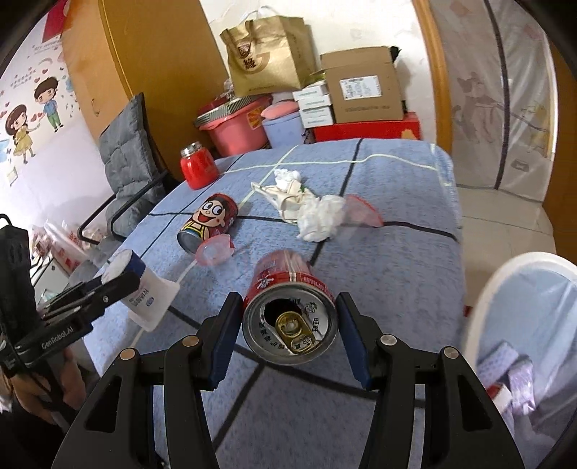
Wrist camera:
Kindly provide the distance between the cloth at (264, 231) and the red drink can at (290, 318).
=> The distance separating the cloth at (264, 231) and the red drink can at (290, 318) is roughly 18.2 cm.
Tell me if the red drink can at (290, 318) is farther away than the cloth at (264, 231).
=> no
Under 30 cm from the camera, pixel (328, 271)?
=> yes
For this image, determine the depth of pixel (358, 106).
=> Pixel (358, 106) appears at a camera distance of 62.2 cm.
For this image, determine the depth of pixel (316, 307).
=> Along the camera's viewing axis, pixel (316, 307) is 10.9 cm out.
